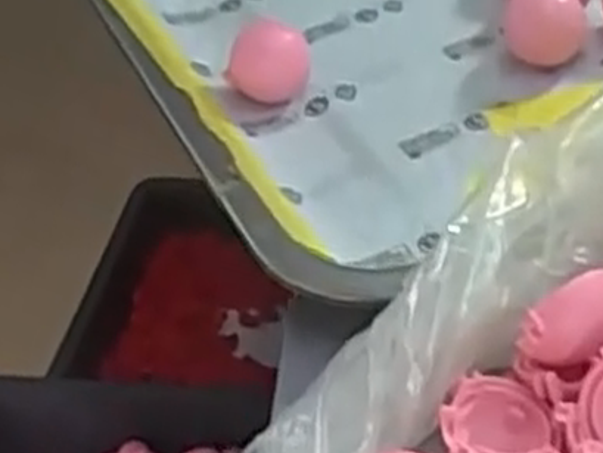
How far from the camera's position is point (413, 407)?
0.273 m

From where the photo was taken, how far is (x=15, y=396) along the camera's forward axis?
105.2 centimetres

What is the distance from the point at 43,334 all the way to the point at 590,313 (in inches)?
76.70

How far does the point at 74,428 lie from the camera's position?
105.3 centimetres

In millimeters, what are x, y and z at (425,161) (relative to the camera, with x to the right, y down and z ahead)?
(42, -22, 384)

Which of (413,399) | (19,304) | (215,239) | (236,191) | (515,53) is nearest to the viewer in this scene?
(413,399)

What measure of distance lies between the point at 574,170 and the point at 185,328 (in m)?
1.064

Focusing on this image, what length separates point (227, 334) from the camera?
1.341 m

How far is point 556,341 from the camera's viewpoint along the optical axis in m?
0.284

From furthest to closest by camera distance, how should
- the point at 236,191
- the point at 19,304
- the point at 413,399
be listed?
1. the point at 19,304
2. the point at 236,191
3. the point at 413,399

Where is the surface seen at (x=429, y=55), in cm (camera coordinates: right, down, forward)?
(4.8, -6.5, 42.8)

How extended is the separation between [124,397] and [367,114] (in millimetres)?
686

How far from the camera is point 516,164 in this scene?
0.319 meters

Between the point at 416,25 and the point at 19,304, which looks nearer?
the point at 416,25

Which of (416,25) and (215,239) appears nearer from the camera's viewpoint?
(416,25)

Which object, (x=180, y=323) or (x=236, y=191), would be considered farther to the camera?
(x=180, y=323)

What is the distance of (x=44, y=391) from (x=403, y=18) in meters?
0.692

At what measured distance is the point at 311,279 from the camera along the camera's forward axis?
32.4 centimetres

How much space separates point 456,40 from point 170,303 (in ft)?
3.148

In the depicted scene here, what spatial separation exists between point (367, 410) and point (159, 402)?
2.565 feet

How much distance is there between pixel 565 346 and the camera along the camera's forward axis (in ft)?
0.934

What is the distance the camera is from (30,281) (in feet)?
7.094

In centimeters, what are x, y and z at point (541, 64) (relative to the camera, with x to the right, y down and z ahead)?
(8.6, -5.8, 40.4)
